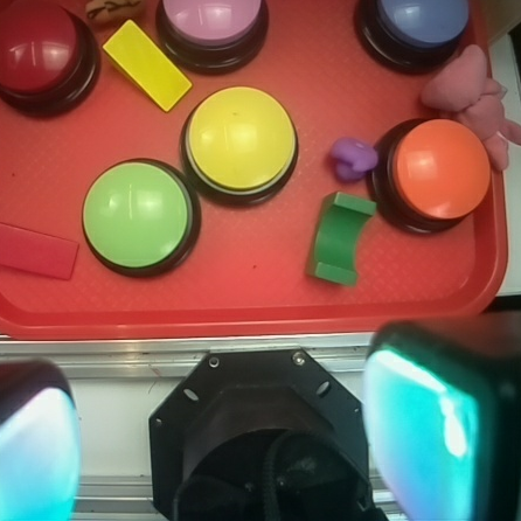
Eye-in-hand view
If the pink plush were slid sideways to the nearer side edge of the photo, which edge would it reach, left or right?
Right.

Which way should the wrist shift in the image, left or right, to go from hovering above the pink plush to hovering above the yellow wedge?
Left.

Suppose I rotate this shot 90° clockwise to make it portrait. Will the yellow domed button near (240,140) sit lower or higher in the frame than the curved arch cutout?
Higher.

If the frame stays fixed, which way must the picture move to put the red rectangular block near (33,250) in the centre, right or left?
Right.

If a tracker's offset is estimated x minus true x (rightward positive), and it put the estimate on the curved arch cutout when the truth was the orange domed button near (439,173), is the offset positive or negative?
Negative.

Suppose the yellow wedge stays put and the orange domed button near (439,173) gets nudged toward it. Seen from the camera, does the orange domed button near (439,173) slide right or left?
Left.

